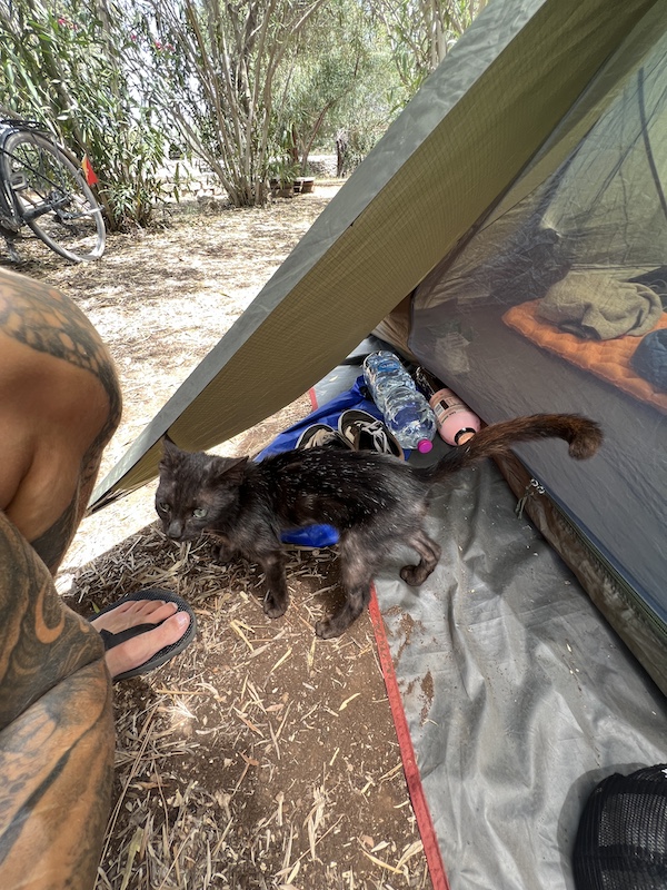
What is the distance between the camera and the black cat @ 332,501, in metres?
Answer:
0.694 metres.
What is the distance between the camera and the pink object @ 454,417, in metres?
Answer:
0.920 metres.
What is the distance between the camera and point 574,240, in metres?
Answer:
0.677 metres.
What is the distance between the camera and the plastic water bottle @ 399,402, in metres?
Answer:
0.938 metres.
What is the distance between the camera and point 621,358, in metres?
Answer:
0.691 metres.
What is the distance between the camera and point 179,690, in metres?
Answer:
0.657 metres.
